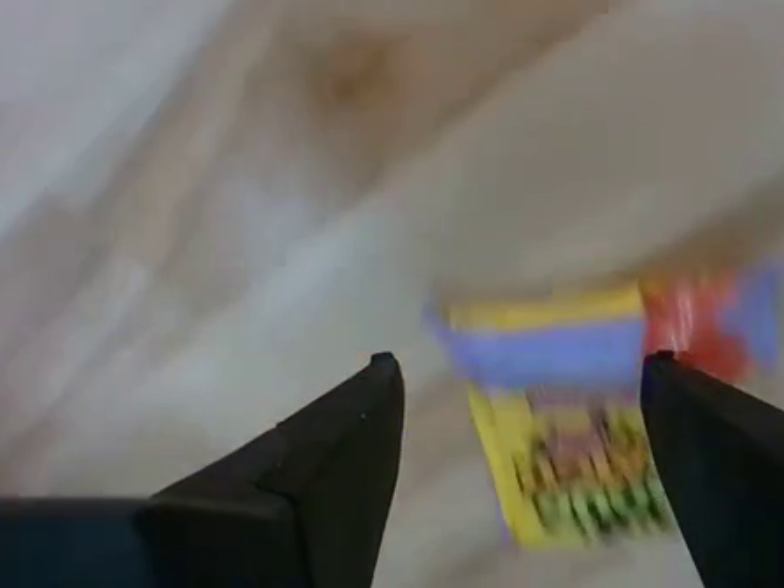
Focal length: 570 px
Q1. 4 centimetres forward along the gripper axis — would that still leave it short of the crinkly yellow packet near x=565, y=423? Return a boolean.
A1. false

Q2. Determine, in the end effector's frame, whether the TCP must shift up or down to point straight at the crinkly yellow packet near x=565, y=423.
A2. down

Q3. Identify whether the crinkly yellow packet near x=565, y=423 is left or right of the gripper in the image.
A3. right

